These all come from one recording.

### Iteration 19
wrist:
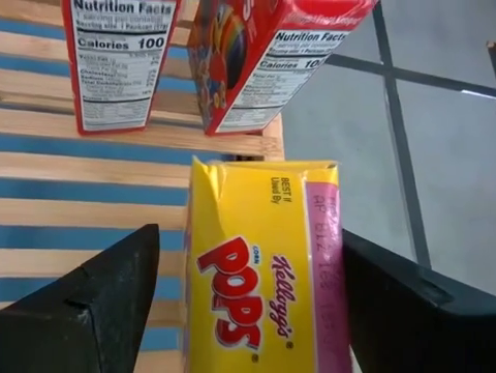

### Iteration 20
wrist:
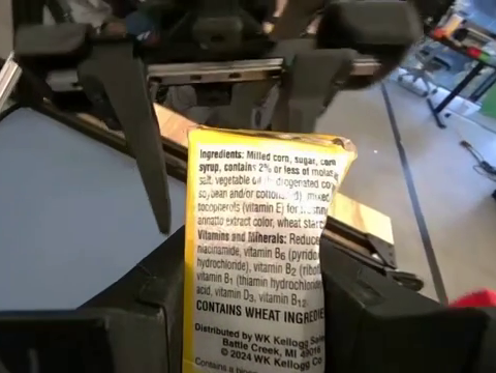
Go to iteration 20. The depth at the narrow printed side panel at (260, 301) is 80 mm.
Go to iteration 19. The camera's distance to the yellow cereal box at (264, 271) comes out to 85 mm.
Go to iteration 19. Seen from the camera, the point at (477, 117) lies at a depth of 2037 mm.
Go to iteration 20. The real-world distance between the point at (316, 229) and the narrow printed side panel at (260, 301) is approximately 21 mm.
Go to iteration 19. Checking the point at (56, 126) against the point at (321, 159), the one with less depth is the point at (56, 126).
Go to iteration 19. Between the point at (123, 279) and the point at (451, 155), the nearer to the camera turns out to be the point at (123, 279).
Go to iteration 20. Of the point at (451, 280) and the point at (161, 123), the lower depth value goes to the point at (161, 123).
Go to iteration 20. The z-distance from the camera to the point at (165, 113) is 722 mm.
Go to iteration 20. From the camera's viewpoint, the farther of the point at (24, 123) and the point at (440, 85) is the point at (440, 85).
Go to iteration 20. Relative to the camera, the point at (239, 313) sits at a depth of 80 mm.
